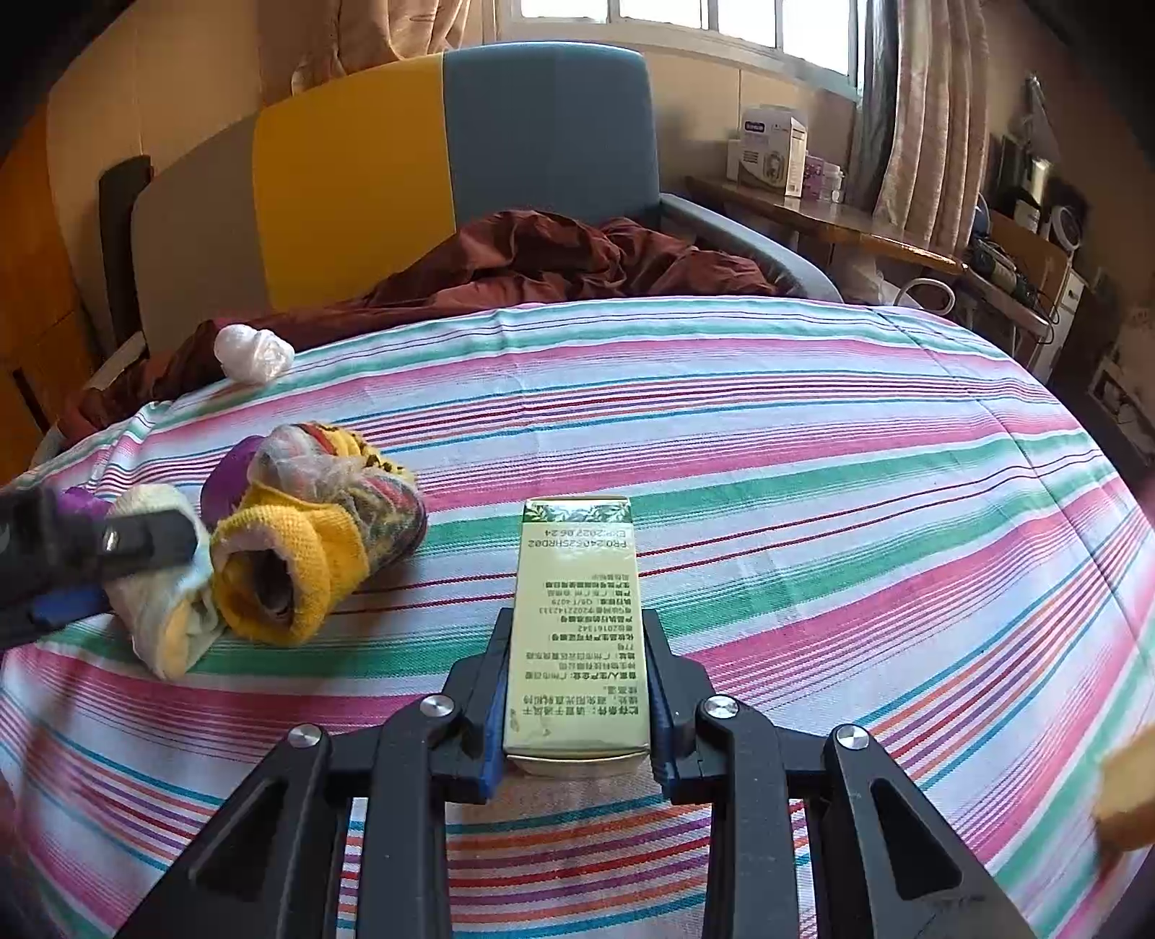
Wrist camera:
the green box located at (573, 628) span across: 3.0 cm.
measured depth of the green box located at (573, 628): 9.7 cm.
